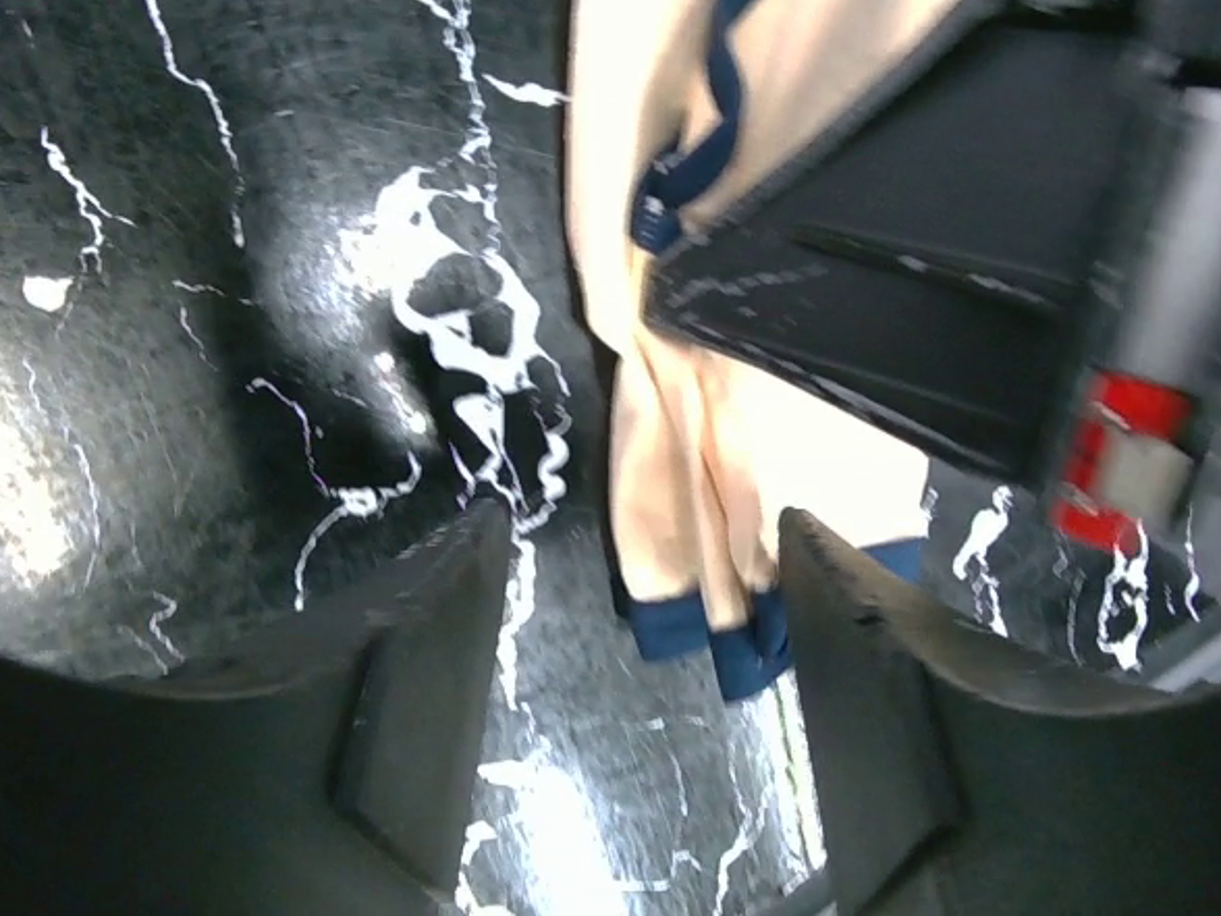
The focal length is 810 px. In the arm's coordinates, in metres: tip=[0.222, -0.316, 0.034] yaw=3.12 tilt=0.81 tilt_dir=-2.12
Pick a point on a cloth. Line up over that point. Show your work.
Cloth: pixel (721, 447)
Spot straight below the gripper: (594, 497)
Gap right in the picture ~ 0.026 m
Gap up in the picture ~ 0.010 m
Picture right, in the arm's axes = (cos(yaw), sin(yaw)) = (cos(3.12), sin(3.12)) = (-1.000, 0.022)
Picture up, in the arm's axes = (-sin(yaw), cos(yaw)) = (-0.022, -1.000)
Move = gap right * picture right + gap up * picture up = 0.026 * (-1.000, 0.022) + 0.010 * (-0.022, -1.000) = (-0.026, -0.009) m
New position = tip + move = (0.222, -0.316) + (-0.026, -0.009) = (0.196, -0.325) m
Length of the move = sqrt((-0.026)**2 + (-0.009)**2) = 0.028 m
Already lined up (within 0.02 m)? 0.028 >= 0.02, so no
